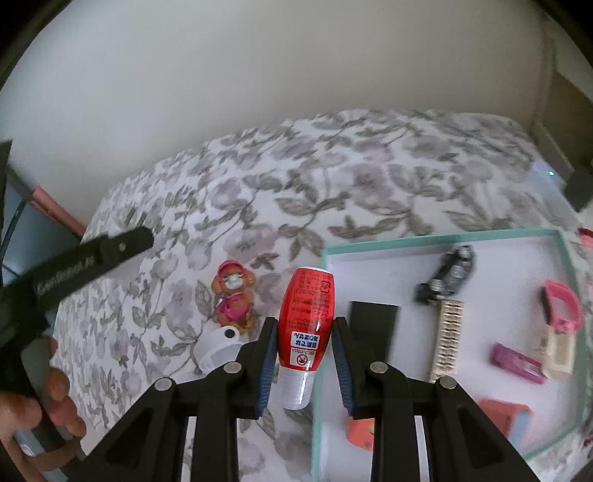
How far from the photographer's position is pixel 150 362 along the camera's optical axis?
9.75 inches

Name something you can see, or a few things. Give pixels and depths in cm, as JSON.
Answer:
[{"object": "beige strap", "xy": [448, 336], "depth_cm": 15.2}, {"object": "black toy car", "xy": [448, 274], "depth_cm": 16.4}, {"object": "black card", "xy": [373, 329], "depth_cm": 16.7}, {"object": "teal-edged white tray", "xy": [442, 240], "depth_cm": 19.0}, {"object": "white cap", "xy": [296, 388], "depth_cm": 10.6}]

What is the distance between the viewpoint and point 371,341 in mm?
163

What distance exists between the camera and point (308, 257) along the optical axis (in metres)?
0.254

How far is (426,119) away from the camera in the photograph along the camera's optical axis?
0.319m

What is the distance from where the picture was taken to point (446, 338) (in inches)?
5.99

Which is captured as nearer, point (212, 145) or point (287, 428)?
point (287, 428)

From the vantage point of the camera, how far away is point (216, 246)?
30.9cm

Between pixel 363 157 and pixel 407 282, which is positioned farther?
pixel 363 157

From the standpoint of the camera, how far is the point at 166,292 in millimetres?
300

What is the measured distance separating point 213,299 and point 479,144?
17.71 inches

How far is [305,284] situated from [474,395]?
0.189 m

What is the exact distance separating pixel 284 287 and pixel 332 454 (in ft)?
0.587

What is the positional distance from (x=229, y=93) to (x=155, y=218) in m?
0.307

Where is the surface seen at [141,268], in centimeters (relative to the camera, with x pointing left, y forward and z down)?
(27.5, 34.7, 4.3)

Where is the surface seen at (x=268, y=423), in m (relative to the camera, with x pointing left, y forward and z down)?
(0.029, 0.173, 0.175)

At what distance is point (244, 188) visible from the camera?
33.9cm

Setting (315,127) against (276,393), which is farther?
(315,127)
